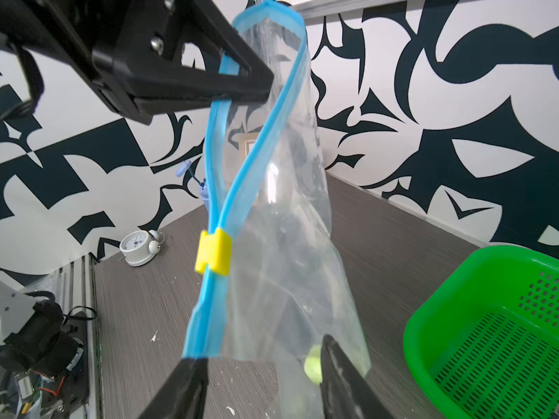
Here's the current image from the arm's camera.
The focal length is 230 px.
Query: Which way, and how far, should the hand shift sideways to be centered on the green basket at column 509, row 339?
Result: Best guess: 13.4 in to the right.
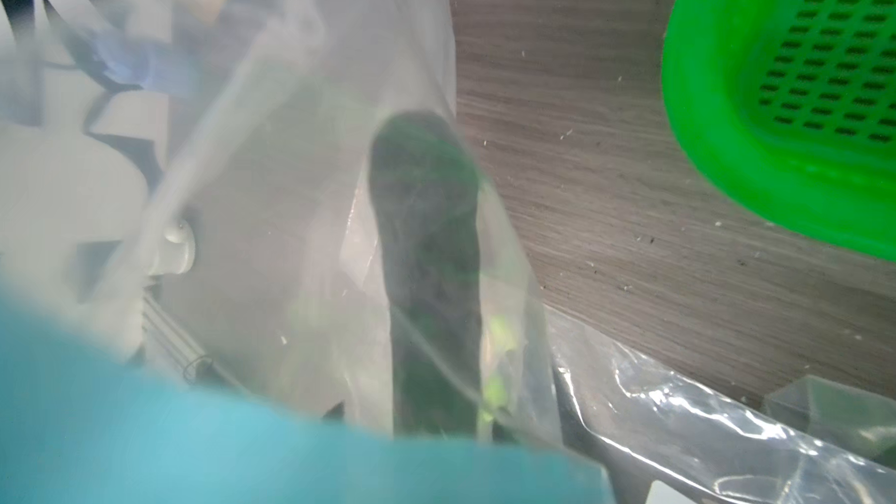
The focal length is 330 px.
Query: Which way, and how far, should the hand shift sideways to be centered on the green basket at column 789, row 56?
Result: Best guess: 7.2 in to the right.
